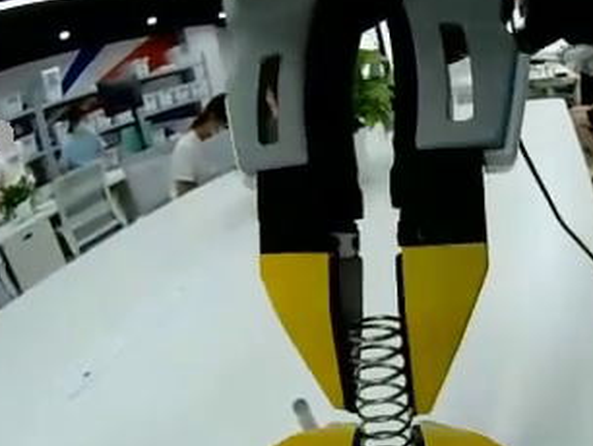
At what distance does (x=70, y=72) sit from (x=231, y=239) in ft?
18.599

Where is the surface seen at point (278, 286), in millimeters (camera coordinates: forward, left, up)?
(108, 5, -17)

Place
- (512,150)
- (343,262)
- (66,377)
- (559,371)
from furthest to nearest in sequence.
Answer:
(66,377)
(559,371)
(343,262)
(512,150)

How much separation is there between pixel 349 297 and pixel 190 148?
185.7 cm

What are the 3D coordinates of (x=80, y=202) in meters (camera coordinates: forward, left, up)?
(2.860, 1.690, 0.162)

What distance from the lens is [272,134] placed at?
0.113m

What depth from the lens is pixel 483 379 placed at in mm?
294

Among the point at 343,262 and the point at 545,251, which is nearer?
the point at 343,262

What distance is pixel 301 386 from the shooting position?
36.0 centimetres

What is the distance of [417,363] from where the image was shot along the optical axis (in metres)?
0.094

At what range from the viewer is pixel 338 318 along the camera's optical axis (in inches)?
4.14

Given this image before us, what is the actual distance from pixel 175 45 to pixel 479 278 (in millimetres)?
6926

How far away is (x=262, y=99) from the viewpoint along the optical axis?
11.4 cm

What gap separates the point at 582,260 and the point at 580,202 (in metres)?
0.194

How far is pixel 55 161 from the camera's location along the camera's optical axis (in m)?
4.284

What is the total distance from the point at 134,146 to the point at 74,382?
4.142 meters

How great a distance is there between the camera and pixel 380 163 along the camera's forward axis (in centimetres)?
105.4

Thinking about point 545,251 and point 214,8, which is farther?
point 214,8

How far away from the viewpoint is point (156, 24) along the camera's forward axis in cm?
571.2

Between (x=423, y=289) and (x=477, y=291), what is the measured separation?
13 mm

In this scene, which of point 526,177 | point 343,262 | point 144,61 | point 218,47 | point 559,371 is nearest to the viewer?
point 343,262

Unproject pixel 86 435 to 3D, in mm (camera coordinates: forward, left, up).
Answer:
(364, 245, -220)

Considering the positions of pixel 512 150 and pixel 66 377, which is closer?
pixel 512 150
